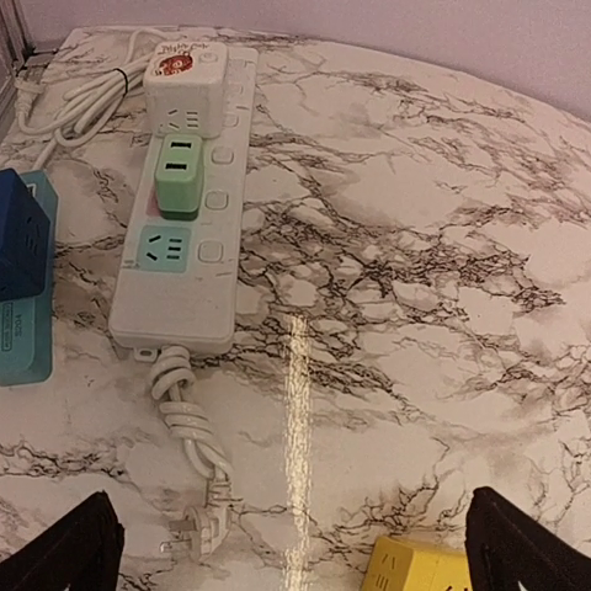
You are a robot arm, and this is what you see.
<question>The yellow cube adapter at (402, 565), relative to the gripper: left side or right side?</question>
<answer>Hmm, right.</answer>
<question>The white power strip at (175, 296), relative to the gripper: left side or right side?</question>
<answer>Hmm, left.</answer>
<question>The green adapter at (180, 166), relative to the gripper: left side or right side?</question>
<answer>Hmm, left.</answer>
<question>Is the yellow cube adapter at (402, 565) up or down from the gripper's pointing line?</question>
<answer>It's down in the gripper's frame.</answer>
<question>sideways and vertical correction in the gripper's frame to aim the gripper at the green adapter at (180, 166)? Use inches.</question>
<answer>Move 2.6 inches left and 2.5 inches up.</answer>
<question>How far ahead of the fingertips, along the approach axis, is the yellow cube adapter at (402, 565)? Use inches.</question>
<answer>Roughly 2.0 inches ahead of the tips.</answer>
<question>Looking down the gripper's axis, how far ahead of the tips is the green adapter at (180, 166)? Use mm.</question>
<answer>Approximately 187 millimetres.</answer>
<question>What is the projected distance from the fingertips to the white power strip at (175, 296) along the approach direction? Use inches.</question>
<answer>6.6 inches forward.</answer>
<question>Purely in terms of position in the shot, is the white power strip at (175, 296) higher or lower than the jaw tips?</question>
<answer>In the shot, the white power strip at (175, 296) appears higher than the jaw tips.</answer>
